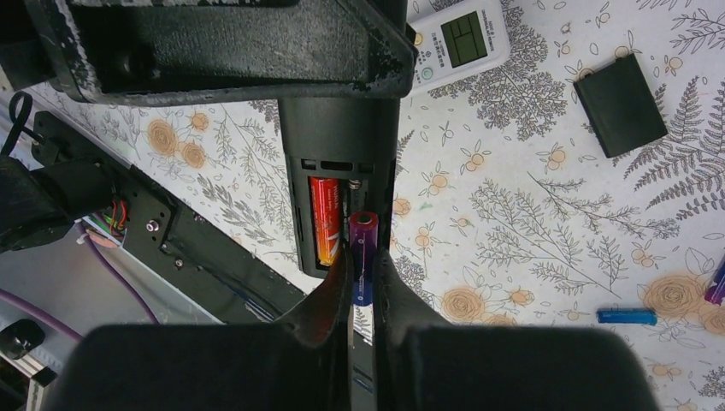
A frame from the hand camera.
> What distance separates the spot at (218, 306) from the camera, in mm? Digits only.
461
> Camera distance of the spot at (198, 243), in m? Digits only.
0.435
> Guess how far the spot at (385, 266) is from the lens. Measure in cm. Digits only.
11.8
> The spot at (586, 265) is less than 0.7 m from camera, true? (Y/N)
Y
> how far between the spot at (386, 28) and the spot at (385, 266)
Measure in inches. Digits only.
2.7
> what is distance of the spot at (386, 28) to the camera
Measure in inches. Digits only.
3.7
